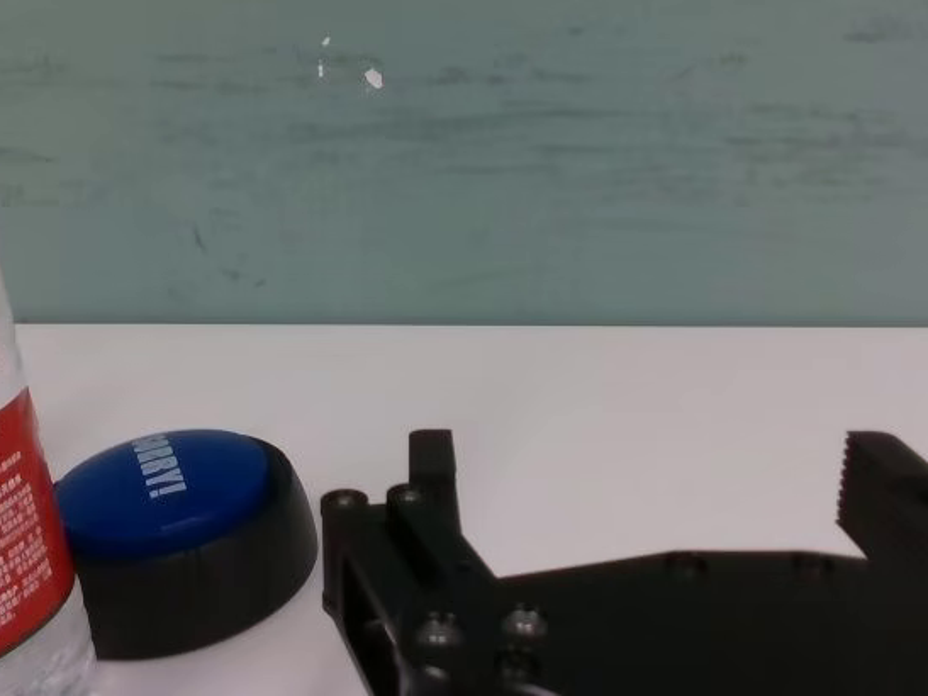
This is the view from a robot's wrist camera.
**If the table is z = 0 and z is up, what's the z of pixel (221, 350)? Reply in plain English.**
Pixel (221, 350) is 0 mm above the table.

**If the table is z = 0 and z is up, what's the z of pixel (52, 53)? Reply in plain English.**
Measured up from the table, pixel (52, 53) is at 145 mm.

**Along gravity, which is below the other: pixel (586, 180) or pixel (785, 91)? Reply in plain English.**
Of pixel (586, 180) and pixel (785, 91), pixel (586, 180) is lower.

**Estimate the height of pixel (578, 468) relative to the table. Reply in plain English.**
Relative to the table, the height of pixel (578, 468) is 0 mm.

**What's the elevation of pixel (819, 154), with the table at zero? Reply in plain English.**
Pixel (819, 154) is 79 mm above the table.

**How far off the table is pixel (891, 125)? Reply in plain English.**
Measured up from the table, pixel (891, 125) is at 90 mm.

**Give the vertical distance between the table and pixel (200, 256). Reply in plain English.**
Measured up from the table, pixel (200, 256) is at 36 mm.

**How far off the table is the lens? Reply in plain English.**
The lens's height over the table is 183 mm.

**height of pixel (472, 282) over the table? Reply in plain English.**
Relative to the table, the height of pixel (472, 282) is 22 mm.

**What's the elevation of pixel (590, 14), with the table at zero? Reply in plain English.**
Measured up from the table, pixel (590, 14) is at 144 mm.

